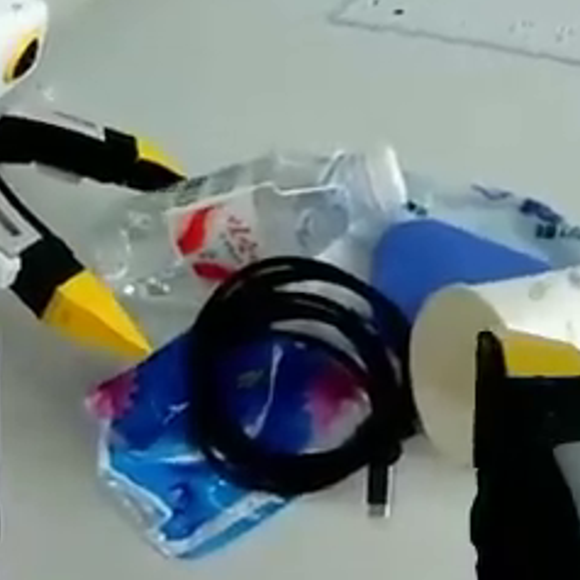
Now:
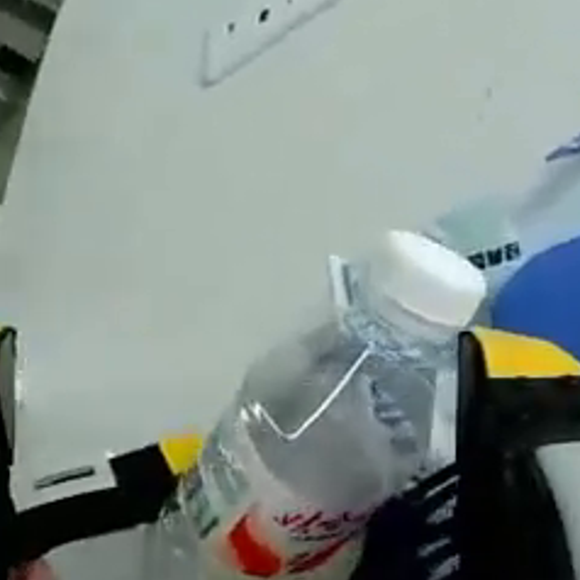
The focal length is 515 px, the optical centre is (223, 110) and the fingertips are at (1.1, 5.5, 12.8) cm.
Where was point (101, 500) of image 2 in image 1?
[90, 145]
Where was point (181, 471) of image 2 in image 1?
[166, 167]
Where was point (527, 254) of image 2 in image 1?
[429, 217]
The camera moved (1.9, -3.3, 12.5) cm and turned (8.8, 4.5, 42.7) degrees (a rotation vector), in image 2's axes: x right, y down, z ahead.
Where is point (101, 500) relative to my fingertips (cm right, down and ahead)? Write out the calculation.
Same point in image 1: (90, 145)
Lens distortion: too large to triangulate
Depth ≈ 15.2 cm
Right of the camera ≈ -4.7 cm
Down from the camera ≈ 15.1 cm
From the fingertips = (right, down, depth) − fingertips = (-4.7, 15.1, 15.2) − (1.1, 5.5, 12.8) = (-5.8, 9.6, 2.4) cm
Would the fingertips close on that exact spot? no
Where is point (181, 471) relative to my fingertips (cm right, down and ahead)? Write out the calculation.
Same point in image 1: (166, 167)
Lens distortion: too large to triangulate
Depth ≈ 15.9 cm
Right of the camera ≈ -1.6 cm
Down from the camera ≈ 13.7 cm
From the fingertips = (right, down, depth) − fingertips = (-1.6, 13.7, 15.9) − (1.1, 5.5, 12.8) = (-2.7, 8.2, 3.1) cm
Would the fingertips close on that exact spot? no
